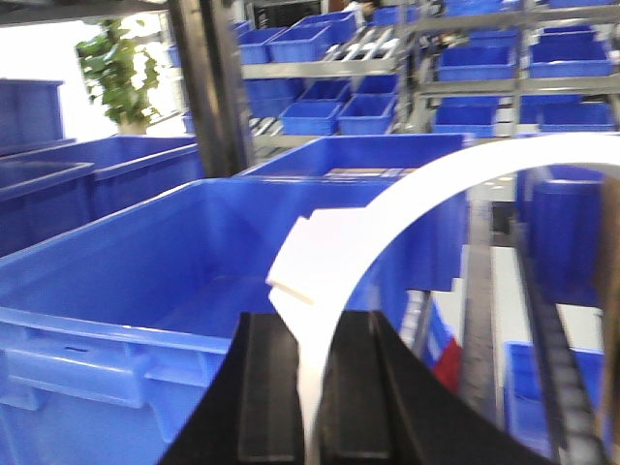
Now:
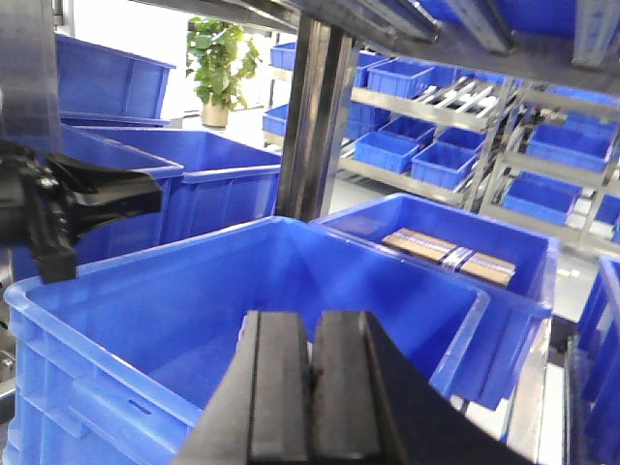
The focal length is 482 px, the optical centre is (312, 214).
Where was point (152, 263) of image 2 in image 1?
[73, 245]
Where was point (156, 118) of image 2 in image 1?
[61, 138]
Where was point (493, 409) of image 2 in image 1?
[449, 290]
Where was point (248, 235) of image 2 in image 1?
[172, 203]
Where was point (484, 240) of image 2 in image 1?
[409, 155]
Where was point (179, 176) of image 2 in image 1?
[91, 174]
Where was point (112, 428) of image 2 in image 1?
[58, 377]
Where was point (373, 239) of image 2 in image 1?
hidden
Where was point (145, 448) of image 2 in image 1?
[94, 381]
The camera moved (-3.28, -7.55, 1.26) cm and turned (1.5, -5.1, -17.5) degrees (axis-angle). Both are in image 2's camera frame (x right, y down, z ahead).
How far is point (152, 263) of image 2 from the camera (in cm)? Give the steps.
In image 1: (73, 245)
Lens distortion: small
Without the rotation = (73, 245) rotated by (-1.5, 5.1, 17.5) degrees = (124, 192)
Shift in y = 192 - 263 = -71 px
Pixels from centre = 192 - 214 = -22 px
Depth = (focal length × move down - pixels from centre × move ahead) / shift = (482 × (-7.55) - (-22) × 1.26) / (-71) = (-3639.1 - (-27.72)) / (-71) = -3611.38 / (-71) = 50.9 cm
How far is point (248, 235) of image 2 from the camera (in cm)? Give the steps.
In image 1: (172, 203)
Lens distortion: small
Without the rotation = (172, 203) rotated by (-1.5, 5.1, 17.5) degrees = (225, 181)
Shift in y = 181 - 235 = -54 px
Pixels from centre = 181 - 214 = -33 px
Depth = (focal length × move down - pixels from centre × move ahead) / shift = (482 × (-7.55) - (-33) × 1.26) / (-54) = (-3639.1 - (-41.58)) / (-54) = -3597.52 / (-54) = 66.6 cm
